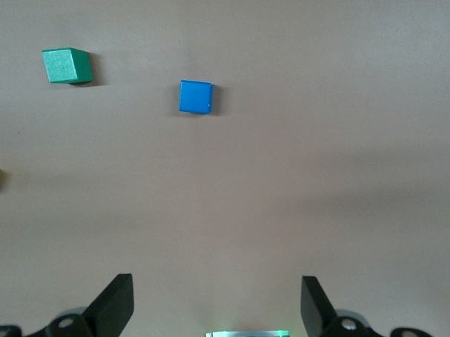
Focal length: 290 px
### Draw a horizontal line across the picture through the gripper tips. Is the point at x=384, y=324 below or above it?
below

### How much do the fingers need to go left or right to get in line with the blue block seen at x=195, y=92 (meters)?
left: 0.056 m

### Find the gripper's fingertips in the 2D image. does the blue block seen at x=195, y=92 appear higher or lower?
higher

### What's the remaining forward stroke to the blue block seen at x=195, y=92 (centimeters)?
31.8 cm

